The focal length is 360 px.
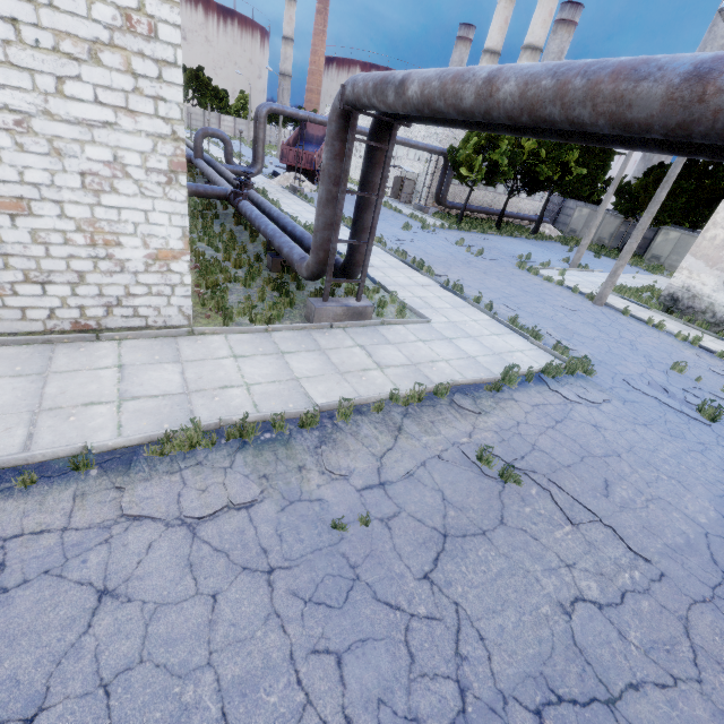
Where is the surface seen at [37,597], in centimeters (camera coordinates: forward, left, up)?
(345, 309, -225)

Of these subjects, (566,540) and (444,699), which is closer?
(444,699)

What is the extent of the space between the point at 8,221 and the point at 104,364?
8.80 ft

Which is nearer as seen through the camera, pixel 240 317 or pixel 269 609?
pixel 269 609

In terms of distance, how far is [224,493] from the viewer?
4.72m

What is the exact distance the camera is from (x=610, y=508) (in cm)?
595

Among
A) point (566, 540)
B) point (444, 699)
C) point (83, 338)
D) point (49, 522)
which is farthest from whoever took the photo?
point (83, 338)

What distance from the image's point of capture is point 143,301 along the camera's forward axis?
24.7 ft

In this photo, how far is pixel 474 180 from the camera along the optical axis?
29094 mm

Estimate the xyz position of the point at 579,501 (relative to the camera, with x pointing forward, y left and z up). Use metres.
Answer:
(5.93, -3.57, -2.29)

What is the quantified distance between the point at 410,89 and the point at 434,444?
5.70m

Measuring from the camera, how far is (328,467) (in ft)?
17.9

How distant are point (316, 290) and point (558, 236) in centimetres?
3454

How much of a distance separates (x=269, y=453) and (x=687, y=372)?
13809 millimetres

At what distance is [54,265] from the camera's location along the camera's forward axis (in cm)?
650

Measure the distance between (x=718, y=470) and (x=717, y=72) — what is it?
822 centimetres

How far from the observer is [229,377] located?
6.91 meters

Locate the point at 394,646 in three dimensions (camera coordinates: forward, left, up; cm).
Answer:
(370, -33, -291)

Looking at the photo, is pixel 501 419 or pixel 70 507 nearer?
pixel 70 507

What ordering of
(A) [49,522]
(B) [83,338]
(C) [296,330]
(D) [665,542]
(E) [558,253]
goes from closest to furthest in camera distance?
(A) [49,522], (D) [665,542], (B) [83,338], (C) [296,330], (E) [558,253]

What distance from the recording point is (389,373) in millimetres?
8203

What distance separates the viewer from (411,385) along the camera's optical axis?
798 centimetres

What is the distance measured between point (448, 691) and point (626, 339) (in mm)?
14411
